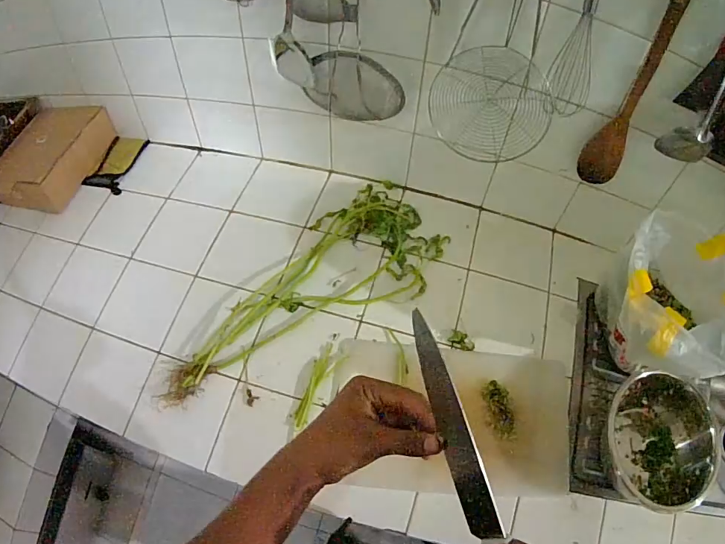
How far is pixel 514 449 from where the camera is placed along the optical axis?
0.635 metres

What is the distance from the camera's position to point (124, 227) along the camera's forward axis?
848 millimetres

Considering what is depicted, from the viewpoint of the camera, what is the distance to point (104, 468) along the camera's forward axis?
1150 mm

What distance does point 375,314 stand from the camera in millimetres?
756

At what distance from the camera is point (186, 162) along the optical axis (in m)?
0.948

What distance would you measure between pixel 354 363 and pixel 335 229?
0.261m

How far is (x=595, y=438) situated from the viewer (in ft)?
2.135

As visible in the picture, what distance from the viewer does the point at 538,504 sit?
1.949ft

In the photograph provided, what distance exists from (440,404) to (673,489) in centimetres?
57.8

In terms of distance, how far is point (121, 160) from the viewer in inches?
37.35

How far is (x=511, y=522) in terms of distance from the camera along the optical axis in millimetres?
585

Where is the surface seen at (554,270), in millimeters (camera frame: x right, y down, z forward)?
(360, -10, 817)

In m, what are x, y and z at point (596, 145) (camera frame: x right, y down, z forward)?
(0.371, -0.214, 0.655)

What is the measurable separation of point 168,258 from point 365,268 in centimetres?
36.3

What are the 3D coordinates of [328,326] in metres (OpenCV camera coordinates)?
(-0.055, 0.088, 0.744)

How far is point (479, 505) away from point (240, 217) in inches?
27.50
